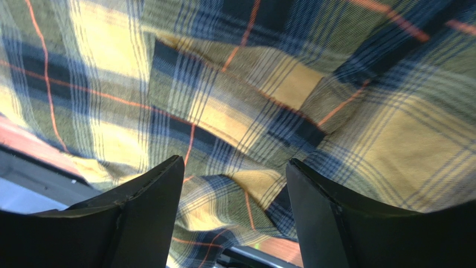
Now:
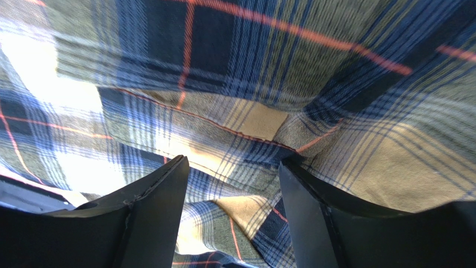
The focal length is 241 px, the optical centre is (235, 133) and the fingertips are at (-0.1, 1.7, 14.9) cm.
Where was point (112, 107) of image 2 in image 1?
[162, 66]
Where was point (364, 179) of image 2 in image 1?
[376, 148]
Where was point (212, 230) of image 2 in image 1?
[226, 203]
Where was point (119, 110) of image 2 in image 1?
[168, 70]
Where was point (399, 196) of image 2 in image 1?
[407, 158]
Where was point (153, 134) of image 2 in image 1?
[191, 98]
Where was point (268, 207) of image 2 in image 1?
[283, 180]
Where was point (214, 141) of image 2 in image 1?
[247, 106]
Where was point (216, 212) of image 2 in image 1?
[232, 187]
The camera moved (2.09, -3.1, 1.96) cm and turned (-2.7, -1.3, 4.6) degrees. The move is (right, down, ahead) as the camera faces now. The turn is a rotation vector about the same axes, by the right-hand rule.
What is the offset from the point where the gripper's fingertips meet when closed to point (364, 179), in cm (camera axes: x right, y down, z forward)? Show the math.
Match in image 1: (376, 148)
Lens distortion: small
Without the rotation = (376, 148) rotated by (2.7, 1.3, -4.6) degrees = (384, 125)
Parallax in y = 125 - 179 = -54 px
Pixels from centre = 125 - 133 = -8 px
Depth = (focal length * move down - pixels from centre * move ahead) / parallax = (241 * (-3.1) - (-8) * 1.96) / (-54) = (-747.1 - (-15.68)) / (-54) = -731.42 / (-54) = 13.5 cm
Right of the camera = (x - centre x) * depth / focal length = (364 - 235) * 13.5 / 241 = 7.2 cm
Down from the camera = (y - centre y) * depth / focal length = (179 - 133) * 13.5 / 241 = 2.6 cm
Offset = (right, down, depth) - fingertips = (7.2, 2.6, 13.5) - (-0.1, 1.7, 14.9) = (7.3, 0.9, -1.4) cm
Between the fingers? no
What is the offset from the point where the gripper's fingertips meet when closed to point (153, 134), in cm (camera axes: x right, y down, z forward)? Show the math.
Match in image 1: (191, 98)
Lens distortion: small
Without the rotation = (191, 98) rotated by (2.7, 1.3, -4.6) degrees = (193, 90)
Parallax in y = 90 - 134 = -44 px
Pixels from centre = 90 - 133 = -43 px
Depth = (focal length * move down - pixels from centre * move ahead) / parallax = (241 * (-3.1) - (-43) * 1.96) / (-44) = (-747.1 - (-84.28)) / (-44) = -662.82 / (-44) = 15.1 cm
Right of the camera = (x - centre x) * depth / focal length = (153 - 235) * 15.1 / 241 = -5.1 cm
Down from the camera = (y - centre y) * depth / focal length = (134 - 133) * 15.1 / 241 = 0.1 cm
Offset = (right, down, depth) - fingertips = (-5.1, 0.1, 15.1) - (-0.1, 1.7, 14.9) = (-5.0, -1.6, 0.2) cm
Between the fingers? no
